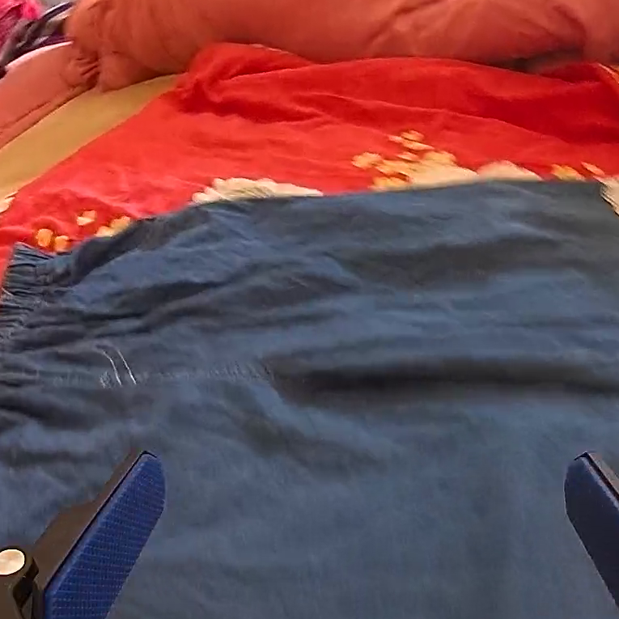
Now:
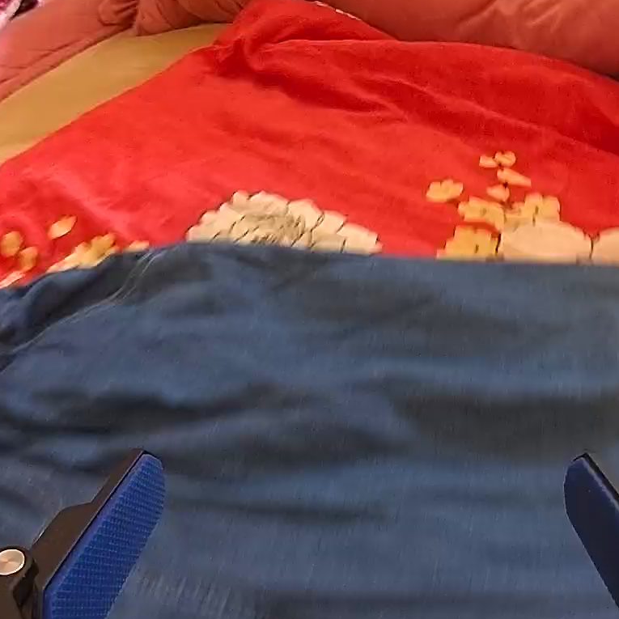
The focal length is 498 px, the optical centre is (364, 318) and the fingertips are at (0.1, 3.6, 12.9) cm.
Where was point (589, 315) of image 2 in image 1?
[473, 206]
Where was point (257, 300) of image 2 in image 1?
[244, 230]
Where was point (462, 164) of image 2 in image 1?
[379, 143]
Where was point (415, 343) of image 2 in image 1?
[352, 236]
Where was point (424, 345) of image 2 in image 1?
[358, 236]
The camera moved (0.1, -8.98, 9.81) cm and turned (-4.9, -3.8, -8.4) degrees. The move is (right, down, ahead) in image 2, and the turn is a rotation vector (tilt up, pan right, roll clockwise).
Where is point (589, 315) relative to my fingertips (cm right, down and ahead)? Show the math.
In image 1: (473, 206)
Lens distortion: noticeable, but triangulation still works here
With the camera's turn undone = (473, 206) rotated by (4.9, 3.8, 8.4) degrees = (530, 178)
Disparity in y = 178 - 315 = -137 px
Pixels from centre = 178 - 318 = -140 px
Depth = (focal length * move down - pixels from centre * move ahead) / disparity = (498 * (-8.98) - (-140) * 9.81) / (-137) = (-4472.04 - (-1373.4)) / (-137) = -3098.64 / (-137) = 22.6 cm
Right of the camera ~ 11.0 cm
Down from the camera ~ -0.2 cm
Offset = (right, down, depth) - fingertips = (11.0, -0.2, 22.6) - (0.1, 3.6, 12.9) = (10.9, -3.8, 9.7) cm
Would closing now pinch that exact spot? no
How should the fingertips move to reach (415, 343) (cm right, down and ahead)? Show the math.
In image 1: (352, 236)
Lens distortion: small
With the camera's turn undone = (352, 236) rotated by (4.9, 3.8, 8.4) degrees = (401, 193)
Disparity in y = 193 - 343 = -150 px
Pixels from centre = 193 - 318 = -125 px
Depth = (focal length * move down - pixels from centre * move ahead) / disparity = (498 * (-8.98) - (-125) * 9.81) / (-150) = (-4472.04 - (-1226.25)) / (-150) = -3245.79 / (-150) = 21.6 cm
Right of the camera = (x - centre x) * depth / focal length = (415 - 364) * 21.6 / 498 = 2.2 cm
Down from the camera = (y - centre y) * depth / focal length = (343 - 318) * 21.6 / 498 = 1.1 cm
Offset = (right, down, depth) - fingertips = (2.2, 1.1, 21.6) - (0.1, 3.6, 12.9) = (2.1, -2.5, 8.7) cm
Would closing now pinch that exact spot? no
